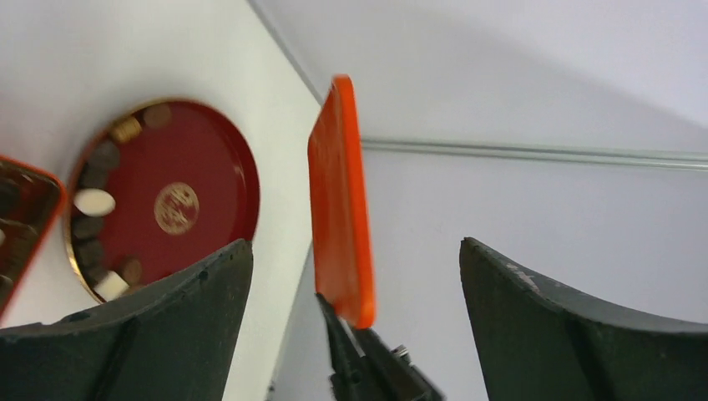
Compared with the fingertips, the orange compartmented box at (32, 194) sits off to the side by 12in left.
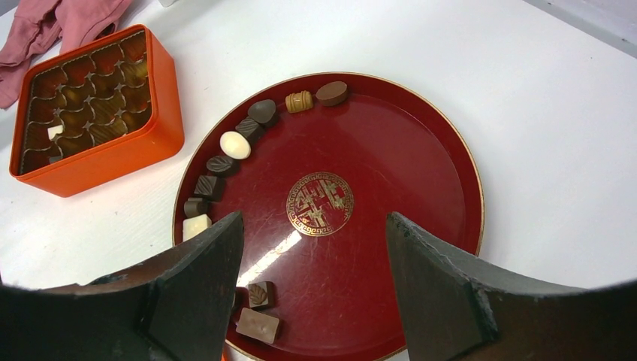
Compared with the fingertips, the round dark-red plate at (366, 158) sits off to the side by 2in right.
